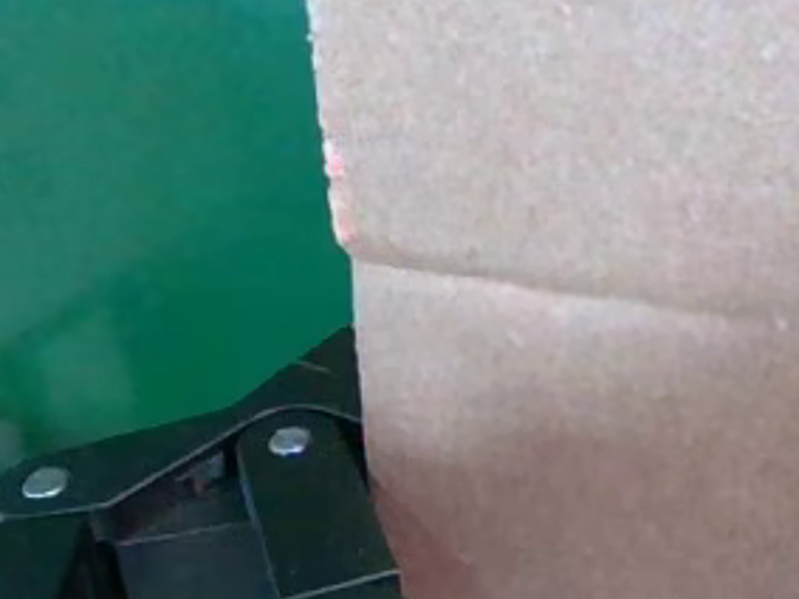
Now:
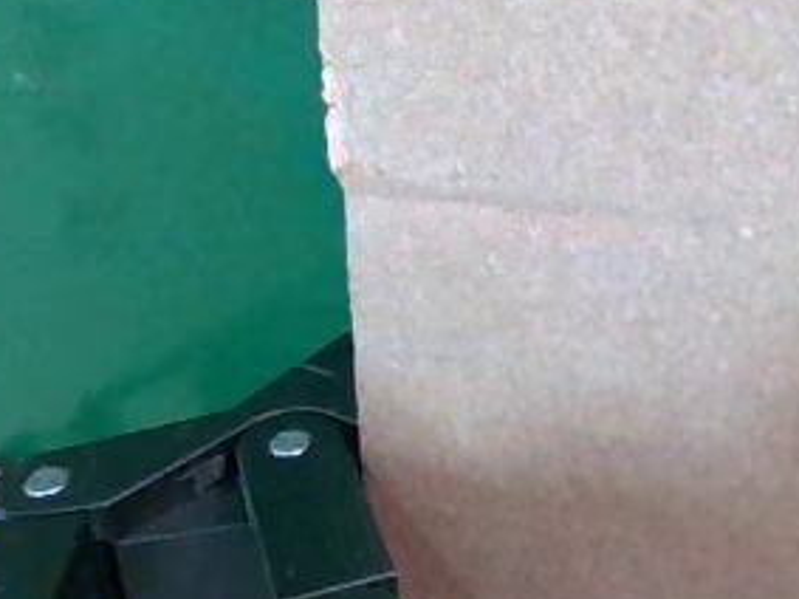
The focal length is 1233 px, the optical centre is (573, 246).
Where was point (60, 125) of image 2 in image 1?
out of view
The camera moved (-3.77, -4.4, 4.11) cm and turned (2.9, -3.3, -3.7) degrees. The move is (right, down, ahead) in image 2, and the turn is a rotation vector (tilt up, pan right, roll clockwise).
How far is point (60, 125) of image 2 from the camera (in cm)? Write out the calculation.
Same point in image 1: out of view, so can't triangulate
Estimated depth ≈ 156.0 cm
